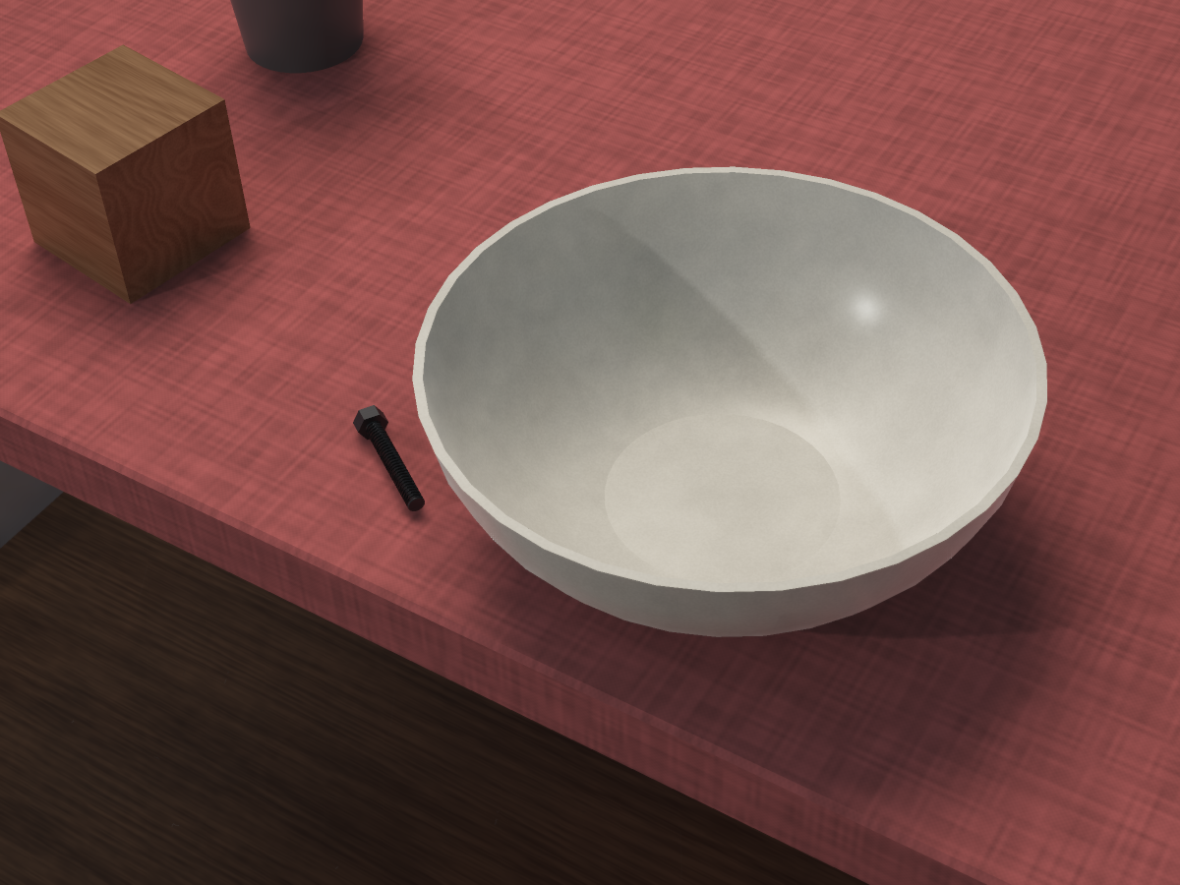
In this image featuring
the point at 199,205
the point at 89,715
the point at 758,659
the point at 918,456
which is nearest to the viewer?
the point at 758,659

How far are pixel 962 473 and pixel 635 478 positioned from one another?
0.103 meters

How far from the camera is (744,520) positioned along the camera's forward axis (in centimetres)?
56.1

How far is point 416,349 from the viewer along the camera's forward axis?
532mm

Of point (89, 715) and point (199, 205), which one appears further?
point (89, 715)

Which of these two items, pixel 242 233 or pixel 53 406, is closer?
pixel 53 406

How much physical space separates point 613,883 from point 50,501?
604 millimetres

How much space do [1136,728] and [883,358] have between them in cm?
14.6

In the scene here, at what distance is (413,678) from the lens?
4.514 feet

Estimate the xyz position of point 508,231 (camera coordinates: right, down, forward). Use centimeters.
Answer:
(-2.6, -6.7, 57.1)

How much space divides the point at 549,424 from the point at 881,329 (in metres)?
0.113

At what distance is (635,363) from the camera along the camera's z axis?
23.66 inches

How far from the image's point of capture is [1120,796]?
489 mm

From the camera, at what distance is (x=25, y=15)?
0.795 m

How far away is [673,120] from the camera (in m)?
0.724

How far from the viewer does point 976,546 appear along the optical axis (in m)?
0.556

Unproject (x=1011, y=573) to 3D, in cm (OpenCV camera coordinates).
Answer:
(12.9, 4.0, 54.8)
